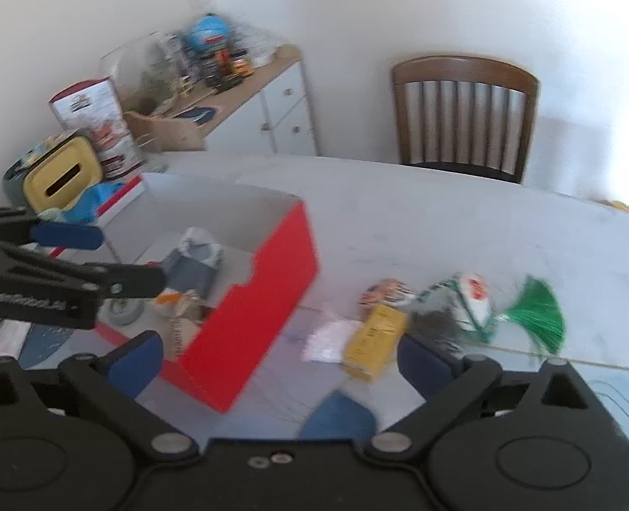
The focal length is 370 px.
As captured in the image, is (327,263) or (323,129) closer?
(327,263)

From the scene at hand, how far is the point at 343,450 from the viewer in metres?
0.06

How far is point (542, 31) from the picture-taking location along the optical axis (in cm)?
80.6

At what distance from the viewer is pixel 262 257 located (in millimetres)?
338

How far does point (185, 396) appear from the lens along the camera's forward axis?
0.35 metres

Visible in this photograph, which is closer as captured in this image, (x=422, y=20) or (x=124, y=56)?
(x=124, y=56)

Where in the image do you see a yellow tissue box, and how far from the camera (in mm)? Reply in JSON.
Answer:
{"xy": [60, 173], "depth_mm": 607}

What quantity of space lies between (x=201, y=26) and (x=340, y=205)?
3.069 feet

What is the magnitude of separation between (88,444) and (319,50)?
4.241 ft

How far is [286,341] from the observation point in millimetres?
394

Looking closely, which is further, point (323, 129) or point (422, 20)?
point (323, 129)

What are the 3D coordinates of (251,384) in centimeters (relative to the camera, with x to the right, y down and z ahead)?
(-6.2, 13.1, 36.0)

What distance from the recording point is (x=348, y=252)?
1.565ft

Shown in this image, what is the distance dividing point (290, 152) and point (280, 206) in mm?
840

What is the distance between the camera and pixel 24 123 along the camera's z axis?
0.64 m

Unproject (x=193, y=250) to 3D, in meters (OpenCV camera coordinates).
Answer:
(-0.145, -0.006, 0.434)

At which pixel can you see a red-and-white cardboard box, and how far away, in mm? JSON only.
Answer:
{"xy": [261, 308], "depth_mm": 353}

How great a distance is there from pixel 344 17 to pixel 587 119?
34.09 inches

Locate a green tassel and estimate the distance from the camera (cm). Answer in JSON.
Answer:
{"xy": [536, 308], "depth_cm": 36.4}

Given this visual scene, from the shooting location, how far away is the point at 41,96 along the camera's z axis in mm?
662
